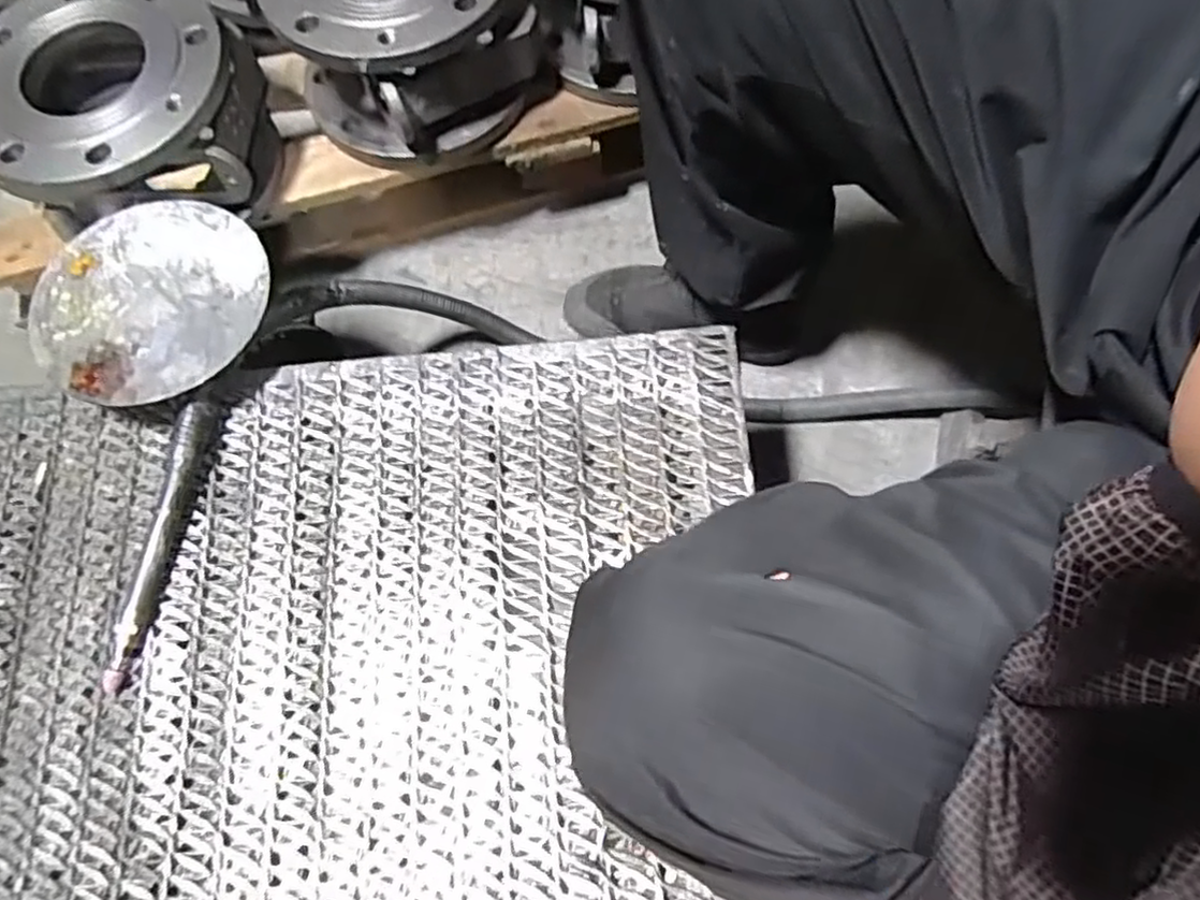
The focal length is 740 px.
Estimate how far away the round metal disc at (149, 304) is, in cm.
51.7
